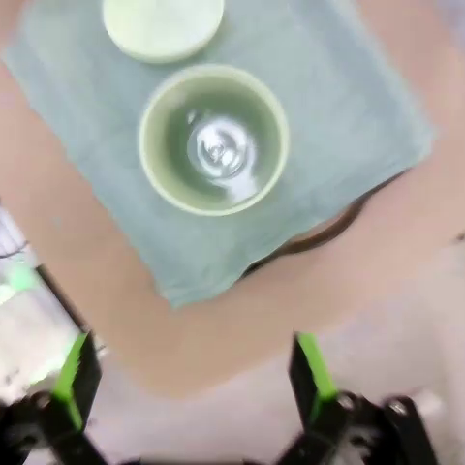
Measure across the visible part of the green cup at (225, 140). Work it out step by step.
True size: about 8.8 cm
Opposite edges: (139, 140), (289, 140)
Size in the image = 289 - 139 = 150 px
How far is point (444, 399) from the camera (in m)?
1.376
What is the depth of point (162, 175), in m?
0.231
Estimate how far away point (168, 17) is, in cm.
28.5
